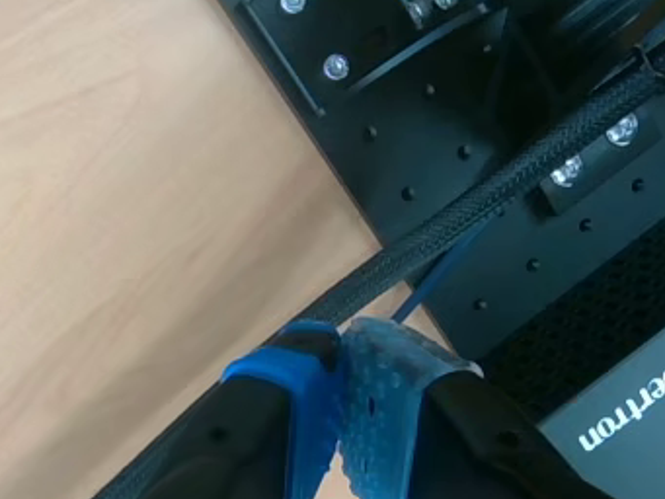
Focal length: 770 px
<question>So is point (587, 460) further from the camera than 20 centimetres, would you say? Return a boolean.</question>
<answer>true</answer>
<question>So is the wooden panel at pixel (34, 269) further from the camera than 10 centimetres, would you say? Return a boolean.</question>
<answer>true</answer>
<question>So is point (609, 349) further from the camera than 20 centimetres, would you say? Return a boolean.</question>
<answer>true</answer>
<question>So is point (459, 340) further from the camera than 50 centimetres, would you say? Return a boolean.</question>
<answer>false</answer>
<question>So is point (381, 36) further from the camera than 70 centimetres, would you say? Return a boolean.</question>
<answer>false</answer>
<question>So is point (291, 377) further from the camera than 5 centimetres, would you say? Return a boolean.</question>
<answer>true</answer>
